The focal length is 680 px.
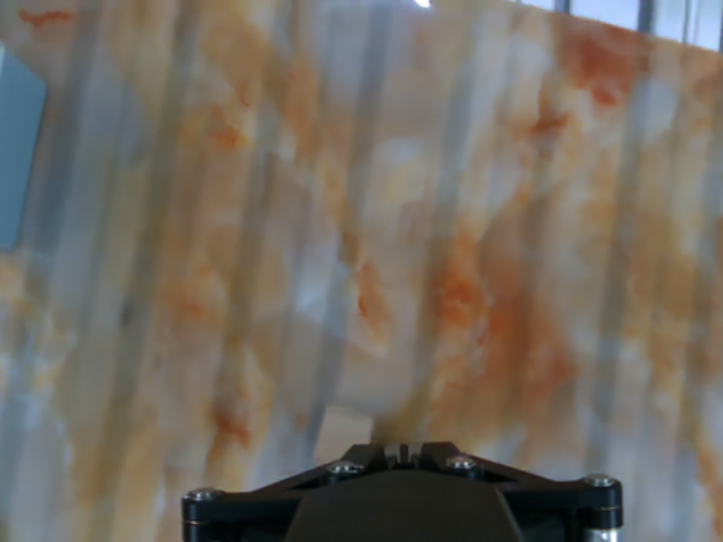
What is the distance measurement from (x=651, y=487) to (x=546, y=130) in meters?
0.163

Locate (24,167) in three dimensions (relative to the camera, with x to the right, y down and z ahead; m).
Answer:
(-0.134, -0.041, 0.284)

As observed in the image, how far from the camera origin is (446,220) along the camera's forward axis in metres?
0.294

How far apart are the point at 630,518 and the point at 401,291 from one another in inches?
5.50

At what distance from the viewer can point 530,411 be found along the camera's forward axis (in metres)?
0.289

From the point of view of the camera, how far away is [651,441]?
0.290 metres

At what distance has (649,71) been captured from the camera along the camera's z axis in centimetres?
30.3

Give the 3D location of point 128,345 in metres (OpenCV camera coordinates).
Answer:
(-0.095, 0.031, 0.286)

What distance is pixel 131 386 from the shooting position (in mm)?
284

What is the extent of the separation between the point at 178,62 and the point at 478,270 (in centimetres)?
15.5

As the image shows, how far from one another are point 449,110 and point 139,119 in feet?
0.431

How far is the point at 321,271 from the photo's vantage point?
0.954 ft

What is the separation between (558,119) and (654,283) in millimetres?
85

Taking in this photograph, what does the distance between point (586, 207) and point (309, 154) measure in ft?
0.407

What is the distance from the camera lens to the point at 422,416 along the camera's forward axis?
28.7 cm

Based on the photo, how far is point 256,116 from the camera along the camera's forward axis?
295 millimetres

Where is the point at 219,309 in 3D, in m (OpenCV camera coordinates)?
(-0.059, 0.016, 0.288)

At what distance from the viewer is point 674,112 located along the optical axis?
0.302m
